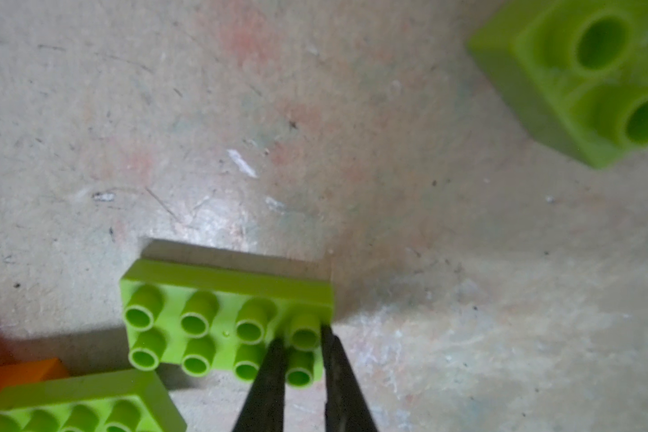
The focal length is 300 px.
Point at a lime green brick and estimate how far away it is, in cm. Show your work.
Location: (203, 316)
Edge pixels: (123, 312), (319, 335)
Size in the image = sqrt((319 - 123)**2 + (335 - 312)**2) = 197 px
Actual size ~ 5.9 cm
Depth = focal length * actual size / size in the image = 300 * 5.9 / 197 = 9.0 cm
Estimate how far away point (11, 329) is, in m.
0.115
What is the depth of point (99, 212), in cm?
9.3
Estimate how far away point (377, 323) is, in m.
0.103
